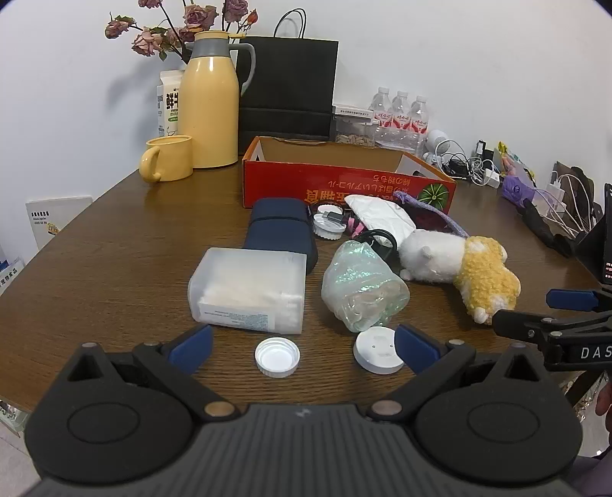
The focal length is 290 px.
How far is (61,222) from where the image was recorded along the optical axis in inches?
32.80

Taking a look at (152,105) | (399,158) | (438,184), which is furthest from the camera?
(152,105)

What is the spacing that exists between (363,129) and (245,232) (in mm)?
504

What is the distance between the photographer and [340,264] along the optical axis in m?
0.213

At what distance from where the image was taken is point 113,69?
60.4cm

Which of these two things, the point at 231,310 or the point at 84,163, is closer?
the point at 231,310

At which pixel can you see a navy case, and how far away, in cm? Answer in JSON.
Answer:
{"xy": [281, 233], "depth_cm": 28.5}

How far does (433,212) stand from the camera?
1.184 feet

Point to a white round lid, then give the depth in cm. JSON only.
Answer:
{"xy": [378, 351], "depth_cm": 19.3}

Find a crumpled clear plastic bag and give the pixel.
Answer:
(363,287)

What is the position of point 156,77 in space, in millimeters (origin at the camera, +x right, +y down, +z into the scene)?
(-446, -535, 650)

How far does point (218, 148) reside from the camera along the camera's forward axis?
0.561 meters

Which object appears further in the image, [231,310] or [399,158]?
[399,158]

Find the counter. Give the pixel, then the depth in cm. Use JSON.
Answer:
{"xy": [115, 237], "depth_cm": 30.8}

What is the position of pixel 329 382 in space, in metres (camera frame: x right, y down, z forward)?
(0.017, 0.085, 0.178)

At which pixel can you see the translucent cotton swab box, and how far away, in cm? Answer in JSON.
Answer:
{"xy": [251, 291], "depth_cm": 19.4}

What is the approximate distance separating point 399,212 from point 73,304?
0.393 metres

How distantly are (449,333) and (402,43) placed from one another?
85.3 cm

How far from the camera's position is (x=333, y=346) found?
20.5 centimetres

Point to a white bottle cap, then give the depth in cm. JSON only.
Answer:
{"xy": [277, 356], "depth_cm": 18.2}

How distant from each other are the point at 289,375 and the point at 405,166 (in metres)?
0.536

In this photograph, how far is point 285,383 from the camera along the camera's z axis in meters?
0.175

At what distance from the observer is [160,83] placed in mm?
537
